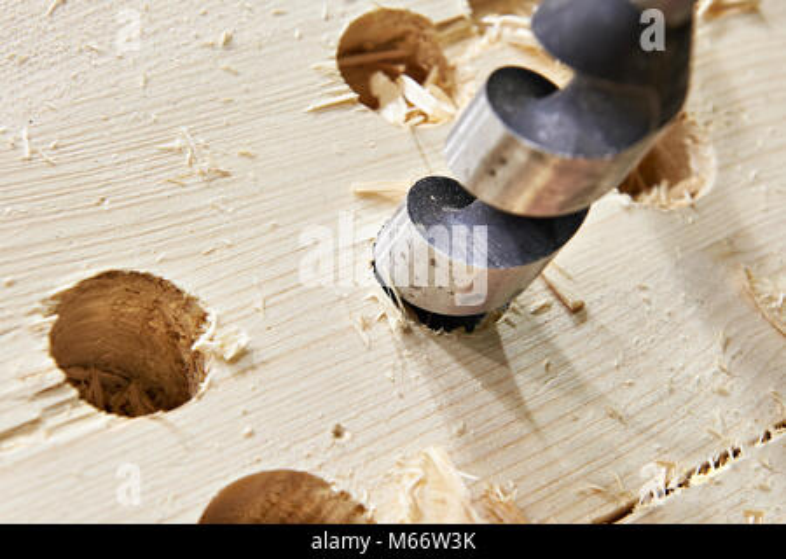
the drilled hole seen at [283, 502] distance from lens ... 17.3 centimeters
